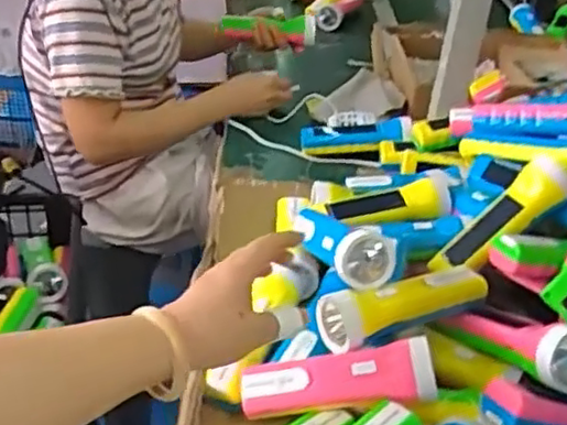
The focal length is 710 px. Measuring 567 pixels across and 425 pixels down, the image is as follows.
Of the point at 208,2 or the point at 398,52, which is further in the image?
the point at 208,2

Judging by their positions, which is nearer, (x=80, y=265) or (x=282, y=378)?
(x=282, y=378)

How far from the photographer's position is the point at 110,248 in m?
1.226

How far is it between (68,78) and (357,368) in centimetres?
63.0

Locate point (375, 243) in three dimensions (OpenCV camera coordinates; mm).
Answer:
(84, 28, 646)

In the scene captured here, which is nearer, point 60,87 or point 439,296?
point 439,296

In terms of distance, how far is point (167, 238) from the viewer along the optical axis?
4.034ft

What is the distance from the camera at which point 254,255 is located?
556mm

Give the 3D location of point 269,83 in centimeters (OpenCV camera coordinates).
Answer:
(-2.3, -21.0, 114.6)

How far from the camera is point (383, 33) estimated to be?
1483 mm

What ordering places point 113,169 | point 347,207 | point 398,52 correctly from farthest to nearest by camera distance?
point 398,52 → point 113,169 → point 347,207

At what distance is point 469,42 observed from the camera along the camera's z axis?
1019mm

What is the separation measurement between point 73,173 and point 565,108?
2.534 ft

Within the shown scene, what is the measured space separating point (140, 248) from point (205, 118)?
0.271m

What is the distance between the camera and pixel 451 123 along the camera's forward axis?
3.104 feet

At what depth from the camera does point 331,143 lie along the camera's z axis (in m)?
1.047

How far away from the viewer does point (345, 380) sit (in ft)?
1.936

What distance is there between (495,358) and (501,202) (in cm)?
17.2

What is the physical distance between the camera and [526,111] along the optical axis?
80.9 cm

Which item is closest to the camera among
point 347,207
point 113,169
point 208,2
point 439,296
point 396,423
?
point 396,423

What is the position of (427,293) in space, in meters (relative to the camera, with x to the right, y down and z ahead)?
(0.132, 0.074, 0.653)

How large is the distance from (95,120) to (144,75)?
15.0cm

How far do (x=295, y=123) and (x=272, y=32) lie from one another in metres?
0.175
